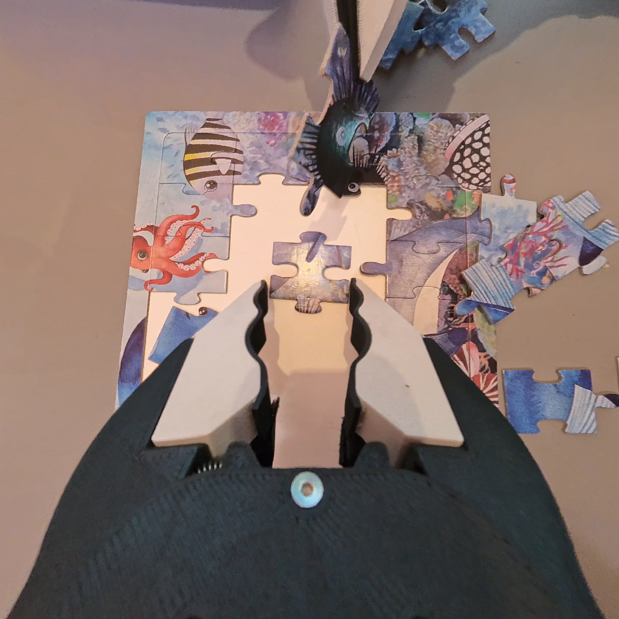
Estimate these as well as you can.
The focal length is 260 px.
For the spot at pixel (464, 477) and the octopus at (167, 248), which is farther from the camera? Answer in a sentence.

In terms of distance to the camera, between the spot at pixel (464, 477) and the octopus at (167, 248) the larger belongs to the octopus at (167, 248).

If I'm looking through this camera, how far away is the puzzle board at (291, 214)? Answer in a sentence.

In this image, the depth of the puzzle board at (291, 214) is roughly 16.0 cm.

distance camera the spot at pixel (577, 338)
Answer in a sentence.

The z-distance from the camera to the spot at pixel (577, 338) is 14.8 cm.

